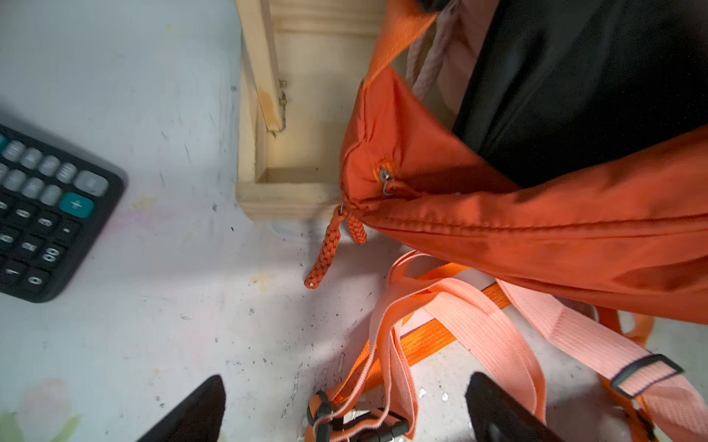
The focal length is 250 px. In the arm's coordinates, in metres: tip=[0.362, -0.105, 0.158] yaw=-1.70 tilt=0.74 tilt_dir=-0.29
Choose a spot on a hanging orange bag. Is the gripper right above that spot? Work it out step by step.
Hanging orange bag: pixel (535, 237)
Spot straight below the gripper: (323, 335)
Error right in the picture ≈ 0.090 m
Error up in the picture ≈ 0.054 m
Picture right, in the arm's axes = (cos(yaw), sin(yaw)) = (cos(-1.70), sin(-1.70)) = (-0.129, -0.992)
Picture up, in the arm's axes = (-sin(yaw), cos(yaw)) = (0.992, -0.129)
Move = error right · picture right + error up · picture up = 0.090 · (-0.129, -0.992) + 0.054 · (0.992, -0.129) = (0.042, -0.096) m
New position = tip + move = (0.362, -0.105) + (0.042, -0.096) = (0.404, -0.201) m
Distance to move = √(0.042² + (-0.096)²) = 0.105 m
Lined up (within 0.02 m)? 0.105 ≥ 0.02, so no
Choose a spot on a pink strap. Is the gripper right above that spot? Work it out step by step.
Pink strap: pixel (460, 306)
Spot straight below the gripper: (323, 335)
Error right in the picture ≈ 0.124 m
Error up in the picture ≈ 0.025 m
Picture right, in the arm's axes = (cos(yaw), sin(yaw)) = (cos(-1.70), sin(-1.70)) = (-0.129, -0.992)
Picture up, in the arm's axes = (-sin(yaw), cos(yaw)) = (0.992, -0.129)
Move = error right · picture right + error up · picture up = 0.124 · (-0.129, -0.992) + 0.025 · (0.992, -0.129) = (0.009, -0.126) m
New position = tip + move = (0.362, -0.105) + (0.009, -0.126) = (0.371, -0.231) m
Distance to move = √(0.009² + (-0.126)²) = 0.126 m
Lined up (within 0.02 m)? 0.126 ≥ 0.02, so no
